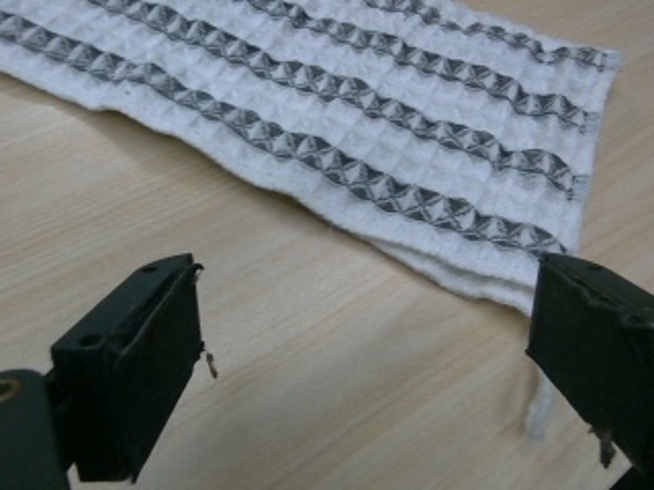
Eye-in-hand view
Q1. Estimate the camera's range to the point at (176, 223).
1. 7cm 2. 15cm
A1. 2

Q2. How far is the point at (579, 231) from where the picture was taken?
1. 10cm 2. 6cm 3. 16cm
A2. 3

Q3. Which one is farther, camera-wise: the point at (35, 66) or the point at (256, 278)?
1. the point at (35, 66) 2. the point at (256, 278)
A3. 1

